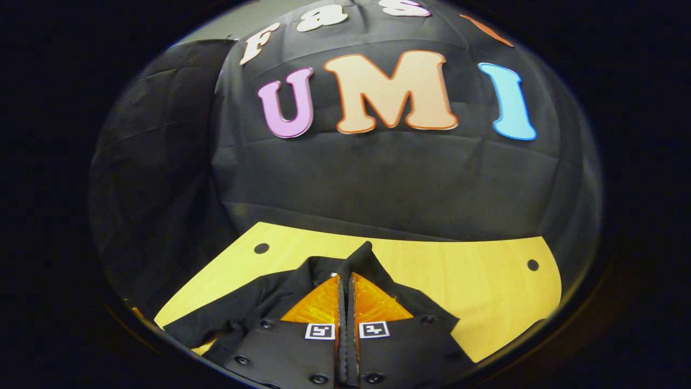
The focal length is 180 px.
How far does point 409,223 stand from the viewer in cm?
57.9

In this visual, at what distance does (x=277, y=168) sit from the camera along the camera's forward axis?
68.0 cm

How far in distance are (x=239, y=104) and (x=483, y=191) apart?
3.414 feet

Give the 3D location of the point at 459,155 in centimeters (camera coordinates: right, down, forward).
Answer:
(34.3, -18.5, 41.7)

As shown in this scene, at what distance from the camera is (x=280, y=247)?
0.493 meters

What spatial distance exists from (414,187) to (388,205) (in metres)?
0.109

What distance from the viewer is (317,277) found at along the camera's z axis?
0.372 metres

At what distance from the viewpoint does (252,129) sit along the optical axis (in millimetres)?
623

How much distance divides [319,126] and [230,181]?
60.2 cm

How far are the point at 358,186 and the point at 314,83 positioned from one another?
44.4 cm

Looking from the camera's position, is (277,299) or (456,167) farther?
(456,167)

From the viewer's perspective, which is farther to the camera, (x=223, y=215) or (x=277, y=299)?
(x=223, y=215)

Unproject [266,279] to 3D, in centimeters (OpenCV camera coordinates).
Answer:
(-17.9, 18.3, 36.6)

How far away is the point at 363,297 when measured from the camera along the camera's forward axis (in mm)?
103

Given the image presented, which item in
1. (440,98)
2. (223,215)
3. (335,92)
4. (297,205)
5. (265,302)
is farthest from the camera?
(223,215)

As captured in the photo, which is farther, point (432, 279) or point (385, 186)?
point (385, 186)

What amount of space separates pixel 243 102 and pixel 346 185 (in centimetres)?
64.4

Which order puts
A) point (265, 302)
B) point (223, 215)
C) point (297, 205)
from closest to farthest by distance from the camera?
1. point (265, 302)
2. point (297, 205)
3. point (223, 215)

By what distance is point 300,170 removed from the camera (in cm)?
64.7

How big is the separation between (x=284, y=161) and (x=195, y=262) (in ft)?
2.615

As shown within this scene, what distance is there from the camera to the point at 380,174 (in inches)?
21.51

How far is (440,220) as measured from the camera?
1.727ft

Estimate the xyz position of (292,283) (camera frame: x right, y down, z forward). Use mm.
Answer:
(-110, 179, 352)
